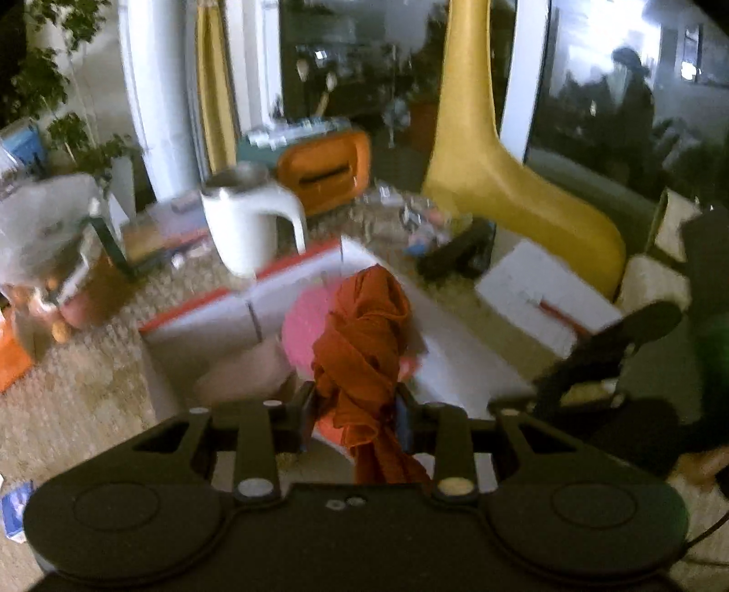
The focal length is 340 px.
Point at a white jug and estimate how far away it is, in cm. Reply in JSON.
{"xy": [241, 200], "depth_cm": 37.0}
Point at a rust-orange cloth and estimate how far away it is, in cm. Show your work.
Location: (360, 346)
Opposite edges: (315, 383), (397, 374)
Apparent span = √((397 − 315)² + (383 − 374)²) = 82 px
Real span ≈ 3.4 cm
Distance = focal length × real span ÷ apparent span = 340 × 3.4 ÷ 82 = 14.1 cm
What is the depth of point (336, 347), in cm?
13.7
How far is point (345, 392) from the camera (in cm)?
12.8
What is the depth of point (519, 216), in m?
0.826
